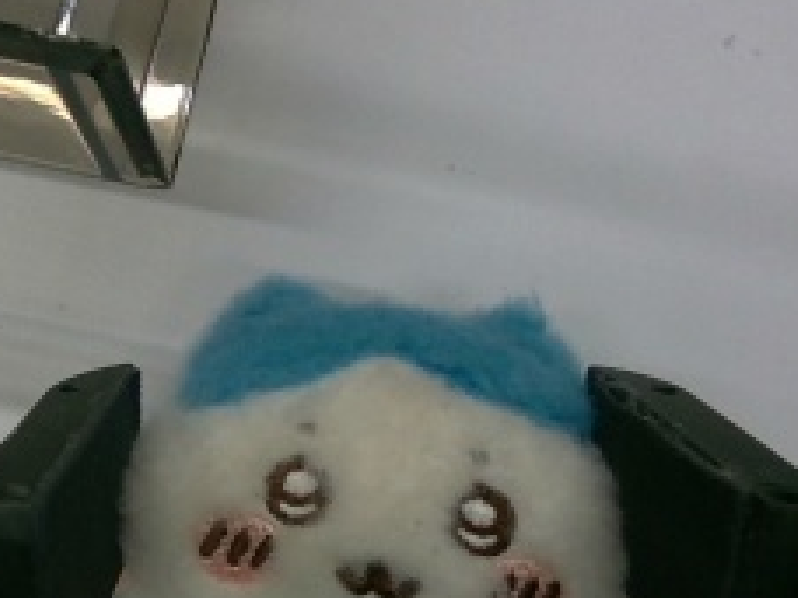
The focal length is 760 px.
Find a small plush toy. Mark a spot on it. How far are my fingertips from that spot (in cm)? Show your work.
Where the fingertips would meet: at (356, 414), depth ≈ 11.2 cm
Small plush toy: at (376, 564), depth ≈ 6.9 cm
Forward = object depth − fingertip depth = 6.9 − 11.2 = -4.3 cm
Right of the fingertips ≈ -0.2 cm
Down from the fingertips ≈ 1.1 cm
Distance = √(forward² + right² + down²) = √((-4.3)² + (-0.2)² + 1.1²) = 4.4 cm
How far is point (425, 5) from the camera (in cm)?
14.0
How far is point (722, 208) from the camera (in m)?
0.13
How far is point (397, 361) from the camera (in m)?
0.07
